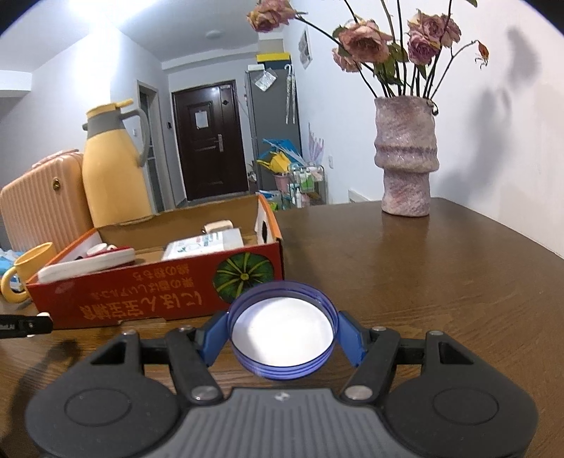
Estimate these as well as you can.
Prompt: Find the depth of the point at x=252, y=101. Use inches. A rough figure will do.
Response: 103 in.

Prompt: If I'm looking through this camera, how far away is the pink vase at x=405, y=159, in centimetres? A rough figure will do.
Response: 43 cm.

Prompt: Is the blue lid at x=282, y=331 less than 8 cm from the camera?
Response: No.

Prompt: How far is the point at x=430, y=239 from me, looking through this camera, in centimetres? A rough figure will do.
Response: 38 cm.

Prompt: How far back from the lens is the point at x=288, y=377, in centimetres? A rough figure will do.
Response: 12 cm.

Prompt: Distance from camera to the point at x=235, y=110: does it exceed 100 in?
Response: Yes.

